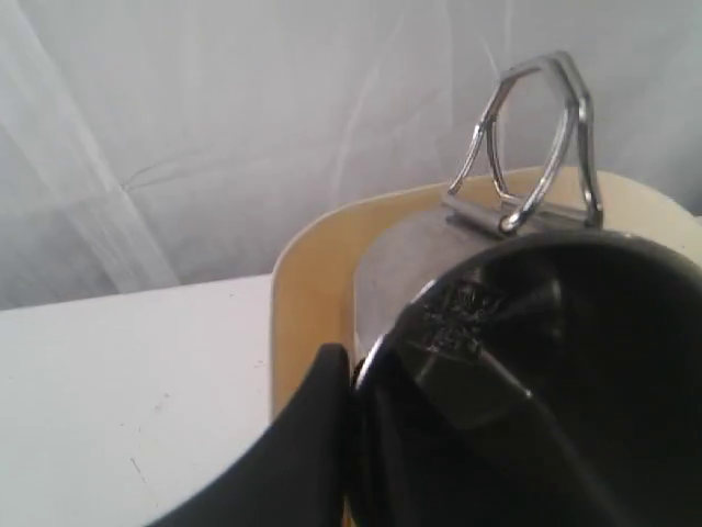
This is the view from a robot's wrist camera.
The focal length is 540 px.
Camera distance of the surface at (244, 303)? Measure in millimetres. 424 mm
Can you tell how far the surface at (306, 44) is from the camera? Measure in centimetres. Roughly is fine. 39 cm
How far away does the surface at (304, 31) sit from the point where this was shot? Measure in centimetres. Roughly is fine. 39 cm
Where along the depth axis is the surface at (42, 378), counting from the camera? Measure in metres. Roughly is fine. 0.39 m
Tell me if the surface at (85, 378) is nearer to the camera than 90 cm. yes
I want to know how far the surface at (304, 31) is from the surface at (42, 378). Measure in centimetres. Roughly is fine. 31 cm
